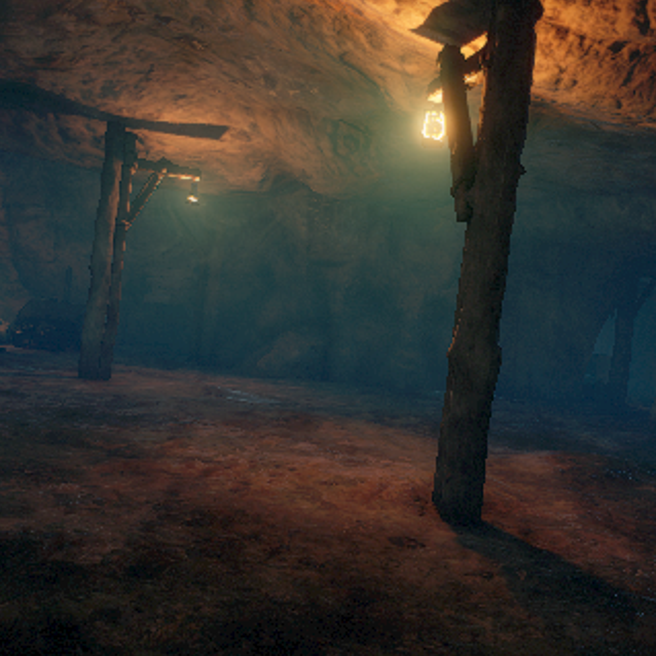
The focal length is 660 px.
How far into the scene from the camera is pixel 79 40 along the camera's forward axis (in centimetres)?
975

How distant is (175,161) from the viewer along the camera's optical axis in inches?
586

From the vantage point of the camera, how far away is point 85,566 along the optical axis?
3715 millimetres

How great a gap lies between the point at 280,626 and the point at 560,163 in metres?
11.7

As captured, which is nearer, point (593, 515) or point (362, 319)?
point (593, 515)

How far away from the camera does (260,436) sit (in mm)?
8085

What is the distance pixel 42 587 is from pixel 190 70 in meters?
9.30

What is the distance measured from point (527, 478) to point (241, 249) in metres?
13.9

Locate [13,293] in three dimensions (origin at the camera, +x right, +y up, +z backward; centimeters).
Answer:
(-932, 103, -2068)

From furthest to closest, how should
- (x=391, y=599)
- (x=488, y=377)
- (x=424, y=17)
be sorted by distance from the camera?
(x=424, y=17) → (x=488, y=377) → (x=391, y=599)

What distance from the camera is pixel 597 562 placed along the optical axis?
181 inches

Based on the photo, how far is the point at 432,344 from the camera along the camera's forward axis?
62.5 ft

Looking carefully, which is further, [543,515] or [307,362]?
[307,362]

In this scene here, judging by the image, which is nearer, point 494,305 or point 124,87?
point 494,305

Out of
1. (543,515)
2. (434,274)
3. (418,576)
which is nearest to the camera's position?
(418,576)

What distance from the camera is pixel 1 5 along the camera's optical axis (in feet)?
28.1

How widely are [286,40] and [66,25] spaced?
299cm

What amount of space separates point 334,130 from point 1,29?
18.2 feet

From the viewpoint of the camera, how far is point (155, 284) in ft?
64.5

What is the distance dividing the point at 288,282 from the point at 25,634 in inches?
650

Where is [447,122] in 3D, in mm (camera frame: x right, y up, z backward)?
(1140, 1921, -6091)

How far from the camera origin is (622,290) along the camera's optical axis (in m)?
19.3

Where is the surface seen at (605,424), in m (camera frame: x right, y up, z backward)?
(6.09, -2.12, -13.85)
